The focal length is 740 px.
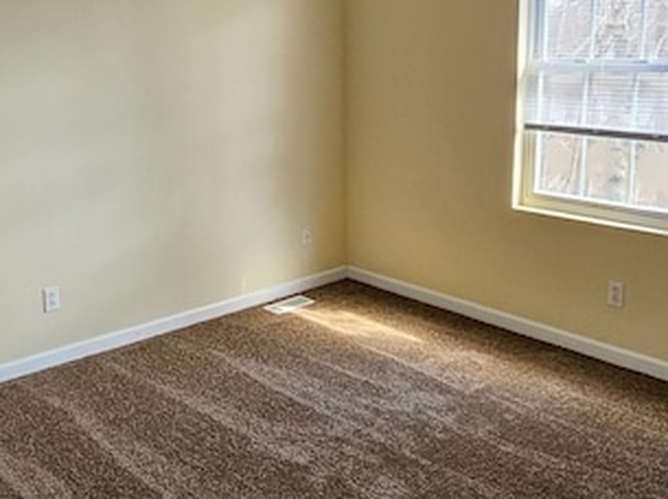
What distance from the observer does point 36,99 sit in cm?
319

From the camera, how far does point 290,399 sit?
324 centimetres

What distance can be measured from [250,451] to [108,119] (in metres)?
1.70

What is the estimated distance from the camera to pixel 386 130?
4.40m

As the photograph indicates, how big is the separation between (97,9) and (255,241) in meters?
1.61

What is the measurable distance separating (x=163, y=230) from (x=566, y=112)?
210 cm

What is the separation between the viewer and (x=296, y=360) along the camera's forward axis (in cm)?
364

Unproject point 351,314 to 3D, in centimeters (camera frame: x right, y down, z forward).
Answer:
(9, 35, 426)

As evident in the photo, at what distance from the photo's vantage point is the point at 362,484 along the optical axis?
265cm

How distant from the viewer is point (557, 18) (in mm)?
3553

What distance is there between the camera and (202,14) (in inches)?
147

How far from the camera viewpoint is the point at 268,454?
9.26ft

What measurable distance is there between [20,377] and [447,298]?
2303mm

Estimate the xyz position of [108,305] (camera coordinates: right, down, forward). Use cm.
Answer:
(-114, 27, 368)

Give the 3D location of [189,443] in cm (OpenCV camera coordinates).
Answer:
(-56, 72, 287)

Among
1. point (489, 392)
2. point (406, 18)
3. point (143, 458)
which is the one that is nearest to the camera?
point (143, 458)

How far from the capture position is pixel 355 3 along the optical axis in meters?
4.35

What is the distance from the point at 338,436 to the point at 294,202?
5.96 feet

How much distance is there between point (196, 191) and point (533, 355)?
1.89 metres

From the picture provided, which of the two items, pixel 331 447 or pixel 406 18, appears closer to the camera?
pixel 331 447

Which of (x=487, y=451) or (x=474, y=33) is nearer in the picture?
(x=487, y=451)

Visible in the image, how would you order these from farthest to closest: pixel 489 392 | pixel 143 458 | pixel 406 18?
pixel 406 18, pixel 489 392, pixel 143 458

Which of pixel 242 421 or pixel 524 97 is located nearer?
pixel 242 421
